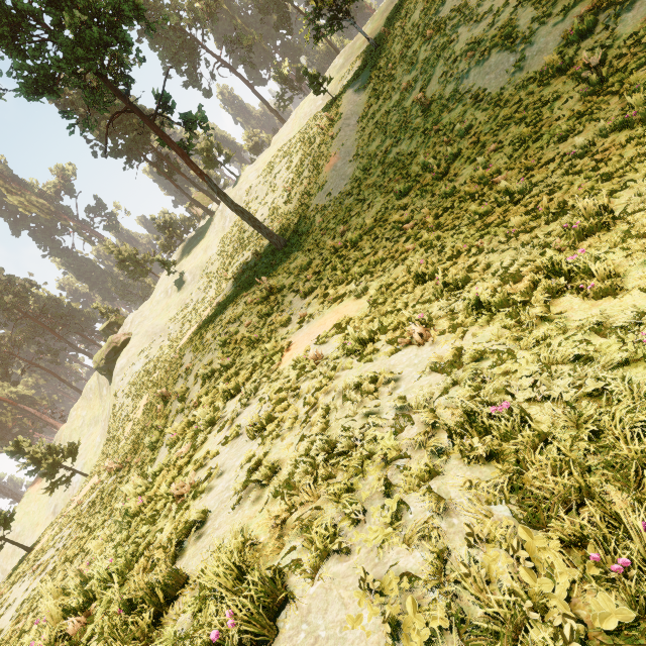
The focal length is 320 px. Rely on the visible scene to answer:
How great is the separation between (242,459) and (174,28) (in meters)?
62.6

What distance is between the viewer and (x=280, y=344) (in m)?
9.32

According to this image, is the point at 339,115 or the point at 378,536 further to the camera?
the point at 339,115

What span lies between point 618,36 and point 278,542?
548 inches

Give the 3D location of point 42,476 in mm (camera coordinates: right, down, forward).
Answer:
(-28102, 15444, 32406)

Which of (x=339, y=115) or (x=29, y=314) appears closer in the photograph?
(x=339, y=115)

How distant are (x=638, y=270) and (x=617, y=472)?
300 cm

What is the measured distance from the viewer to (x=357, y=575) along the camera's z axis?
2.13 meters

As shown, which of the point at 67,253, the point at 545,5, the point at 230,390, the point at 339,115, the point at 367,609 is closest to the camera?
the point at 367,609

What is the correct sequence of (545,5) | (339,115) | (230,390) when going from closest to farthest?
(230,390)
(545,5)
(339,115)

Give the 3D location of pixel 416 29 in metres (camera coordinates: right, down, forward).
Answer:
(5.25, -16.48, 18.16)

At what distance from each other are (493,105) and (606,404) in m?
12.9

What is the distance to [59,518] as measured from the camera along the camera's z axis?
22.7 metres

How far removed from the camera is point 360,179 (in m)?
17.3

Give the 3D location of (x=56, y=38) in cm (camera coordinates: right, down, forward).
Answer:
(-1392, -1482, 1684)

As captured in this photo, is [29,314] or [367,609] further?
[29,314]

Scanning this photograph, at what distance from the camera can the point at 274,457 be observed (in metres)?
4.35

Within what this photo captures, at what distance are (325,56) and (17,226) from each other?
82888mm

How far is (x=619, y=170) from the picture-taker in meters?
5.58

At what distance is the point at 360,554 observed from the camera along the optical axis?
227 centimetres

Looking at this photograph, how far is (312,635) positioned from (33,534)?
197 ft

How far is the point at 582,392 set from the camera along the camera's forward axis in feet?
8.32

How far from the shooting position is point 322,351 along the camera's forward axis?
23.9ft
